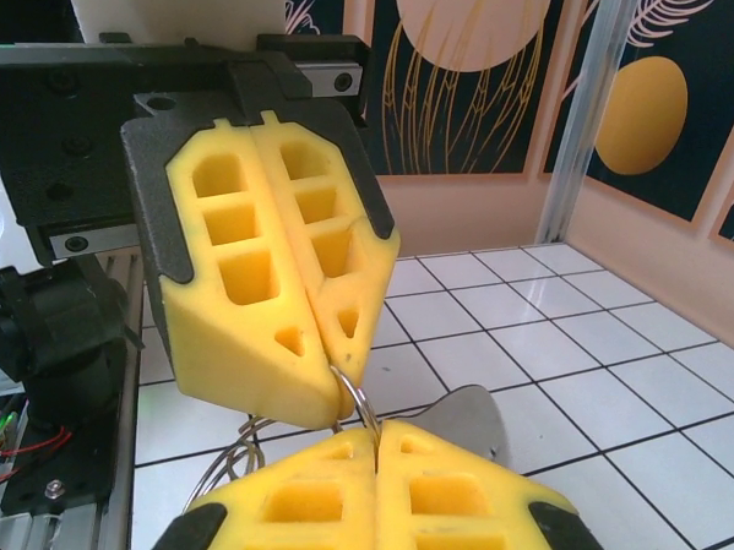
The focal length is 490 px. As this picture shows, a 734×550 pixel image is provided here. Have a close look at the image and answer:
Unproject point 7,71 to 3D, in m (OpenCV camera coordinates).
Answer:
(-0.073, -0.041, 0.097)

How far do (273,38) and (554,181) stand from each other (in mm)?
848

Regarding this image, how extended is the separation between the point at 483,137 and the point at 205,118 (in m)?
0.760

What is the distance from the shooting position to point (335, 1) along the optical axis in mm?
631

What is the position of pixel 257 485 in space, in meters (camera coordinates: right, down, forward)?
(-0.016, 0.030, 0.069)

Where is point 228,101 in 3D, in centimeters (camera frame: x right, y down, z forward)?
(-3.3, -4.1, 11.4)

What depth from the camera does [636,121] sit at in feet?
2.505

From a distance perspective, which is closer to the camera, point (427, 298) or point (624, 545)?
point (624, 545)

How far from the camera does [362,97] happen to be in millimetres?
155

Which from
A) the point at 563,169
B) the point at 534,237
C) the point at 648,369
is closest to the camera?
the point at 648,369

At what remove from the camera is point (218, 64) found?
117 millimetres

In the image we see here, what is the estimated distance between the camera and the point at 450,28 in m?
0.701

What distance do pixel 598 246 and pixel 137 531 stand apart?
0.811 meters

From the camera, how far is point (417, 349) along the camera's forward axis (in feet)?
1.846

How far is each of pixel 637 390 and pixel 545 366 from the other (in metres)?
0.099

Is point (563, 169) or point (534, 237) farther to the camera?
point (534, 237)

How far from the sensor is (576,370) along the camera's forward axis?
0.554 meters

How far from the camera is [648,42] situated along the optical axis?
0.730 metres

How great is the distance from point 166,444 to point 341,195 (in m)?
0.384

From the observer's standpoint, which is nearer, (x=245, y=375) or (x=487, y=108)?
(x=245, y=375)

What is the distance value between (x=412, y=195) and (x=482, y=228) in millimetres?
164

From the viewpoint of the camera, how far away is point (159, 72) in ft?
0.365

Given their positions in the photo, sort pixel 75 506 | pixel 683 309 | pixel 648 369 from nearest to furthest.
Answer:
1. pixel 75 506
2. pixel 648 369
3. pixel 683 309
